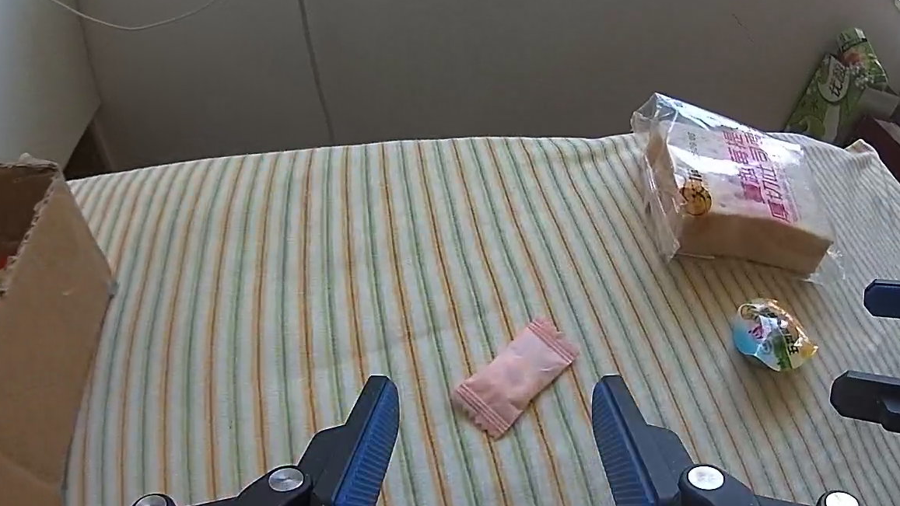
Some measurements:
Grasp planning: width of the pink sachet @ (537, 357)?
0.8 in

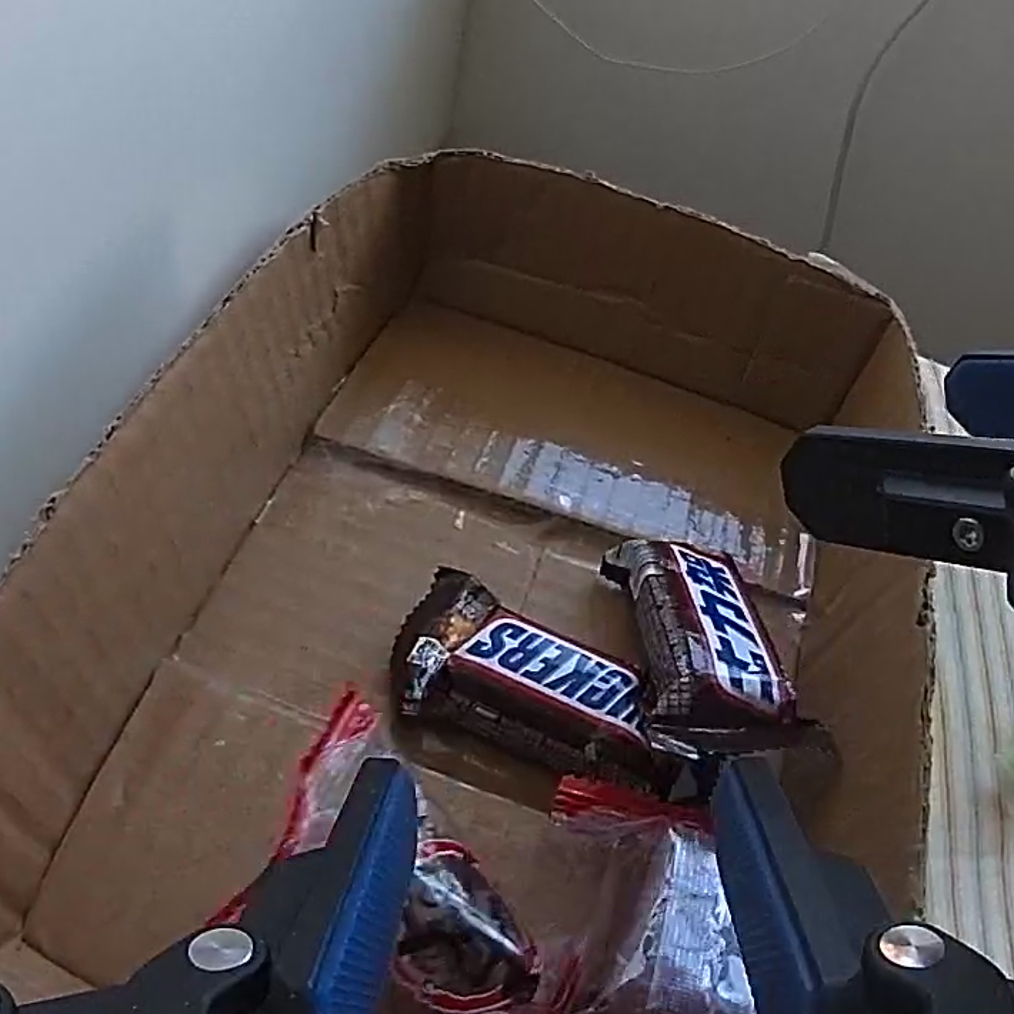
Grasp planning: width of the chocolate bar @ (476, 667)?
1. 0.7 in
2. 1.8 in
3. 0.5 in
4. 1.2 in
4.

